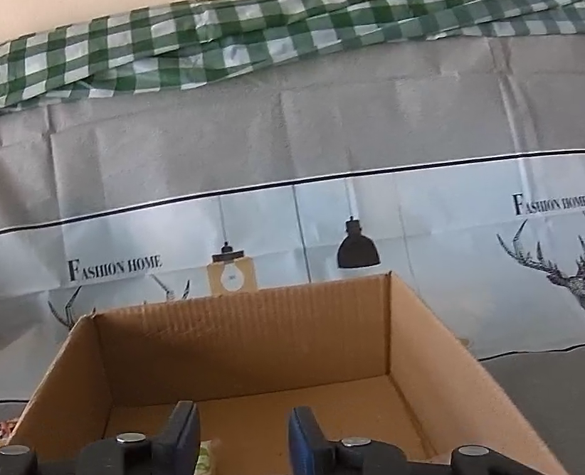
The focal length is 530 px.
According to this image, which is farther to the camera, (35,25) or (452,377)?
(35,25)

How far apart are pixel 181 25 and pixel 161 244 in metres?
0.312

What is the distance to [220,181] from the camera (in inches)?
27.79

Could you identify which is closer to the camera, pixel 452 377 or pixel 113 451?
pixel 113 451

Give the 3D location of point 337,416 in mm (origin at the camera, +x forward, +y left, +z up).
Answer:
(444, -41, -154)

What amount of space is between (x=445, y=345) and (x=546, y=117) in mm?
543

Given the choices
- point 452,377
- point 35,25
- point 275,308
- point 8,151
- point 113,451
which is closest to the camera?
point 113,451

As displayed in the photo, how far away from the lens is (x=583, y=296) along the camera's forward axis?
25.40 inches

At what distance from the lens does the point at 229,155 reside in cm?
70.7

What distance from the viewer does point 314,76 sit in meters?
0.717

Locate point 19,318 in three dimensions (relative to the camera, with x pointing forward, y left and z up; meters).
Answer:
(0.665, 0.378, -0.107)

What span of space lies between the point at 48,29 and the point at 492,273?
752 mm

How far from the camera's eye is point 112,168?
2.284 ft

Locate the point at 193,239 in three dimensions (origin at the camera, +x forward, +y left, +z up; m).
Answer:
(0.702, 0.131, -0.002)

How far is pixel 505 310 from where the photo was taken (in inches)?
25.64

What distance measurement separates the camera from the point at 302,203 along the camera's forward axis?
71.2cm

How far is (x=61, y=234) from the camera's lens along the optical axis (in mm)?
683

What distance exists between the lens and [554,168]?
725 millimetres

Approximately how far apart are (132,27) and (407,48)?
39.4 cm

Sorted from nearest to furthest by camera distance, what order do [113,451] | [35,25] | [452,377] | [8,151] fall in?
[113,451] → [452,377] → [8,151] → [35,25]

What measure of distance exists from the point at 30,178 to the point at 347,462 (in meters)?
0.708

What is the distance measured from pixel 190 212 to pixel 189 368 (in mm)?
277

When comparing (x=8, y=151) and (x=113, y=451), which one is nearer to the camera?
(x=113, y=451)
